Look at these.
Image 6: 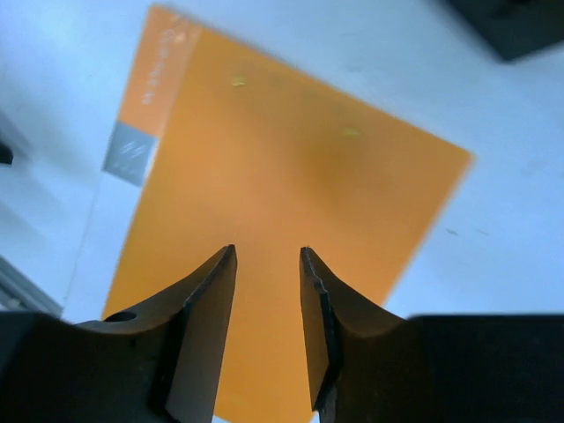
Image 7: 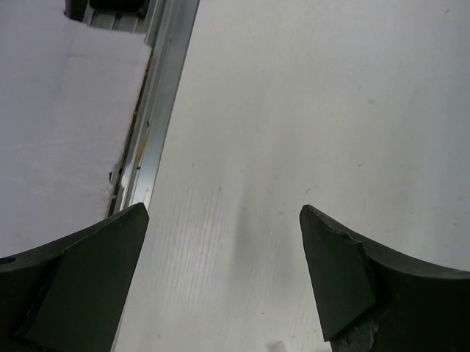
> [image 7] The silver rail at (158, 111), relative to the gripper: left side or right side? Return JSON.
{"value": "left"}
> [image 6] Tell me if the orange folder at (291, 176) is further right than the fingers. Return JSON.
{"value": true}
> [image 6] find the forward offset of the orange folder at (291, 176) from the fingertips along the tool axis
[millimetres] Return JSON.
{"value_mm": 111}
